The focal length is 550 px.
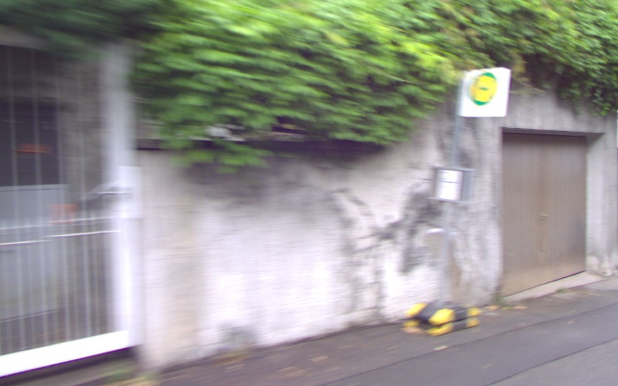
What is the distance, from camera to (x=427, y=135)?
6.29 metres

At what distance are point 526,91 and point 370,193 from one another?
3362 mm

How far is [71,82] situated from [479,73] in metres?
3.95

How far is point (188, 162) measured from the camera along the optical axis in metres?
4.18

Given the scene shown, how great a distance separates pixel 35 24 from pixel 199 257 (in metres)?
2.04

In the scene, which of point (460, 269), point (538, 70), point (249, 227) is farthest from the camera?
point (538, 70)

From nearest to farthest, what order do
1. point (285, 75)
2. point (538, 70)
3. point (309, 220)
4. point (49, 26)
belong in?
point (49, 26) < point (285, 75) < point (309, 220) < point (538, 70)

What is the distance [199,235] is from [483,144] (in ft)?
13.9

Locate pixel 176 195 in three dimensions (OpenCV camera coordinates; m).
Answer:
(-1.00, 0.02, 4.10)

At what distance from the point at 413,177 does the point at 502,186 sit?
7.88 feet

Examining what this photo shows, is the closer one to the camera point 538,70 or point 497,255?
point 497,255

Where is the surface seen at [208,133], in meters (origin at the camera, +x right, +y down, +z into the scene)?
(-0.72, -0.41, 3.90)

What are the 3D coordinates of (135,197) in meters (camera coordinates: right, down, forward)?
(-1.27, 0.03, 3.95)

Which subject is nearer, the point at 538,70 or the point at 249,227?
the point at 249,227

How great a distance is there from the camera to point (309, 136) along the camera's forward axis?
17.2 feet

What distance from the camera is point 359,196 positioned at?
551 cm

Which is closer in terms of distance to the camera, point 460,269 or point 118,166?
point 118,166

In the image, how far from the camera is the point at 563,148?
30.2 ft

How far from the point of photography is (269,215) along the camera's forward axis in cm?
471

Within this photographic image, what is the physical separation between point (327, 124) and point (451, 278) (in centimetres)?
293

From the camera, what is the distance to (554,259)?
9.04m

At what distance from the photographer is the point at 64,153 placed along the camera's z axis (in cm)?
532

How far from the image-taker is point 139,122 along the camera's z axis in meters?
3.96
